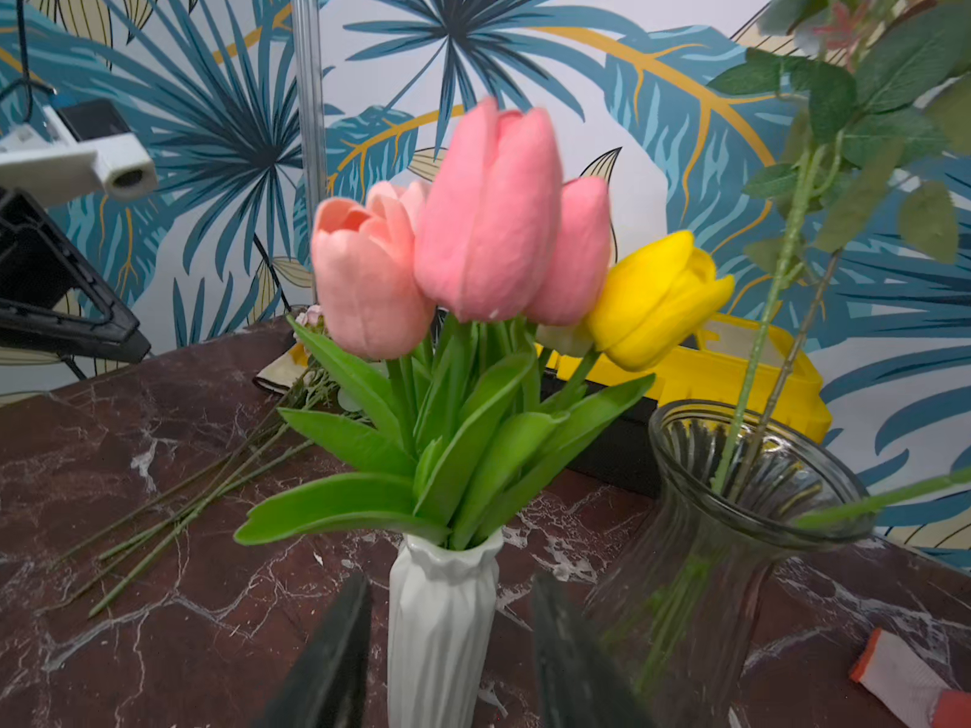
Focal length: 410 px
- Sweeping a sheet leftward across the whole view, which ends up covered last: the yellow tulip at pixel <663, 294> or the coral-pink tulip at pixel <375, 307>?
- The coral-pink tulip.
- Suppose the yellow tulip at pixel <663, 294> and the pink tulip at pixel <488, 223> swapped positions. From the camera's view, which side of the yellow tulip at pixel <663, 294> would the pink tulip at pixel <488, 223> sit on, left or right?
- Right.
